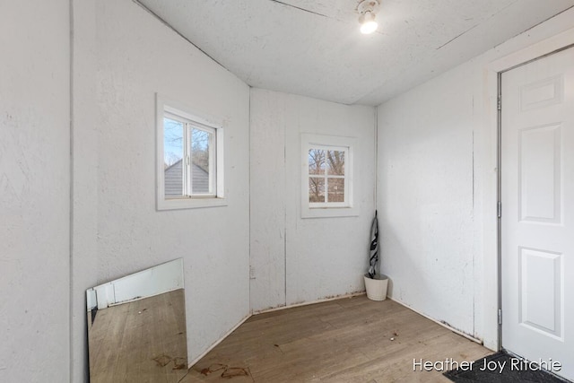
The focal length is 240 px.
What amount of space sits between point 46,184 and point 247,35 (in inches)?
59.4

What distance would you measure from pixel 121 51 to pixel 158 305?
153cm

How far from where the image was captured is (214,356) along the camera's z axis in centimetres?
188

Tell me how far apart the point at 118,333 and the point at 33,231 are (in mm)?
711

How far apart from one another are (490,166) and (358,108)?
1618 millimetres

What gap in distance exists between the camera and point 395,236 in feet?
9.48

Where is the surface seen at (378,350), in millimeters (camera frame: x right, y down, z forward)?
(749, 1294, 1948)

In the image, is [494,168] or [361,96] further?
[361,96]

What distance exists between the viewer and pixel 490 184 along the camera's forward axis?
1945 mm

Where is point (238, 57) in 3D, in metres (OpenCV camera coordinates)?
(-0.41, -1.13, 2.01)

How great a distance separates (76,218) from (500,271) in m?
2.87

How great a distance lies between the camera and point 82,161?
1.15m

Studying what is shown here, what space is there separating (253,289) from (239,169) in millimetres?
1287

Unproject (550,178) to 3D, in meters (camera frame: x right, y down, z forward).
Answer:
(1.81, -0.09, 1.65)

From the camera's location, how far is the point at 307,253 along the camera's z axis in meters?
2.81

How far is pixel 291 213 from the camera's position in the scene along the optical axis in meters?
2.75

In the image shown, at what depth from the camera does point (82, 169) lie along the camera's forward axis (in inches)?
45.3

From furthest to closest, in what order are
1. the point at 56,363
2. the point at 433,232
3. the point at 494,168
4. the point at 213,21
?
the point at 433,232, the point at 494,168, the point at 213,21, the point at 56,363

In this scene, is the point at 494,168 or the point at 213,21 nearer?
the point at 213,21

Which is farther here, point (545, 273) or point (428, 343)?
point (428, 343)

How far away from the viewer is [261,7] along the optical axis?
1.48m

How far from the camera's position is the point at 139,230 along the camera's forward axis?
1.44 meters

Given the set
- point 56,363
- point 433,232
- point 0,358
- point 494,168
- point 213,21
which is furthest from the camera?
point 433,232
